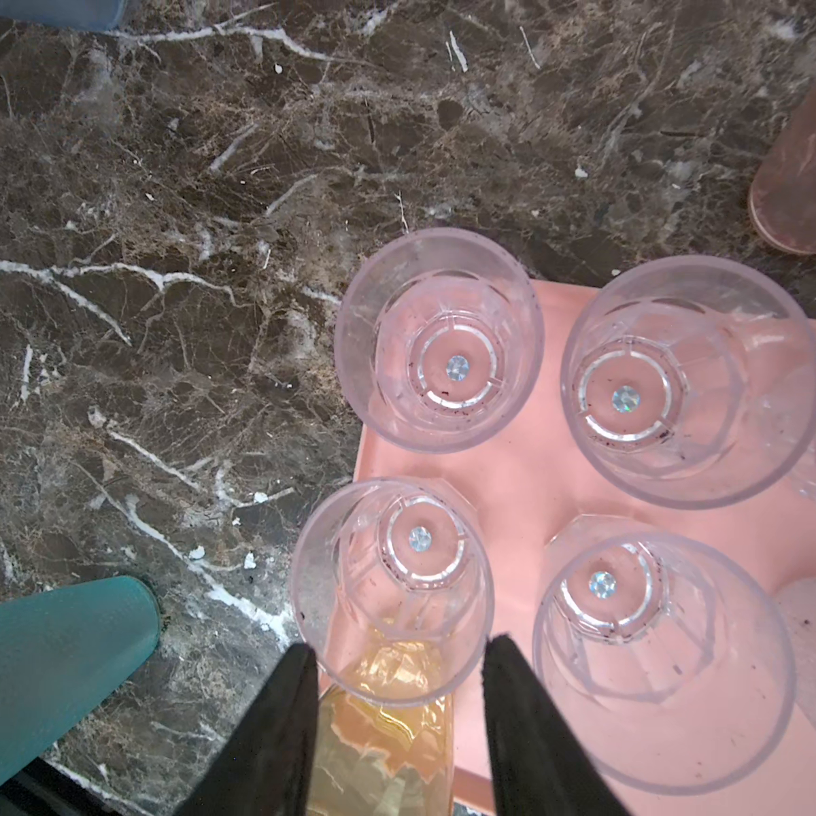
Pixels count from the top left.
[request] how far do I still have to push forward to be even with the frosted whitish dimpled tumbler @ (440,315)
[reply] That'd be 7.7 inches.
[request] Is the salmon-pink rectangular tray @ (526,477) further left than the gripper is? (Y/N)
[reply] N
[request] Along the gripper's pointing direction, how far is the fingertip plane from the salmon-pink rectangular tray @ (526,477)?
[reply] 5.9 inches ahead.
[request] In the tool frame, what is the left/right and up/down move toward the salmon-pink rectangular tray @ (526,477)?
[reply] It's 2.9 inches to the right and 2.5 inches down.
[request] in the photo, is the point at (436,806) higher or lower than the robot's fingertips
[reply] In the photo, the point at (436,806) appears lower than the robot's fingertips.
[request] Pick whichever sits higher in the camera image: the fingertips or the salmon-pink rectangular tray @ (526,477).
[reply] The salmon-pink rectangular tray @ (526,477) is higher in the camera image.
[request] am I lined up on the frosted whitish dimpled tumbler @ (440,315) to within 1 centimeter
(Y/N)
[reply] N
